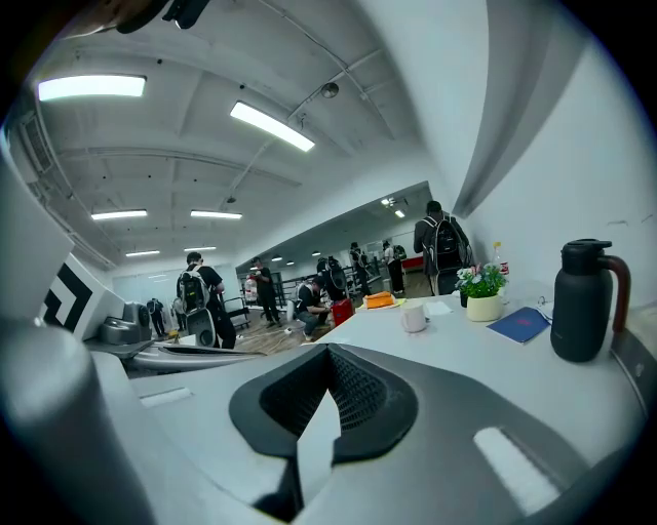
Q1. Is the surface at (340, 159) more than 1 m from where the picture was taken? Write 1 for yes and 0 for no.
A1. 1

Q2. If I'm looking through this camera, how far away is the surface at (338, 131)? [m] Roughly is fine. Reply in plain English.
A2. About 2.1 m from the camera.

Q3. Quick one: depth of the surface at (430, 168)? [m] Roughly is fine. Reply in plain English.
A3. Roughly 2.0 m.

Q4. please estimate depth for the surface at (350, 131)
[m] Roughly is fine. Reply in plain English.
A4. Estimated at 2.2 m.

Q5. What's the distance to the surface at (314, 321) from the camera position? [m] Roughly is fine. Reply in plain English.
A5. Somewhere near 2.2 m.

Q6. How far into the scene is the surface at (338, 159), counting from the camera? [m] Roughly is fine. Reply in plain English.
A6. It's 2.9 m away.

Q7. Not the pixel distance, the real one: how far is the surface at (343, 363) from the surface at (314, 321)? [m] Roughly is fine. Reply in plain English.
A7. About 2.3 m, straight-line.

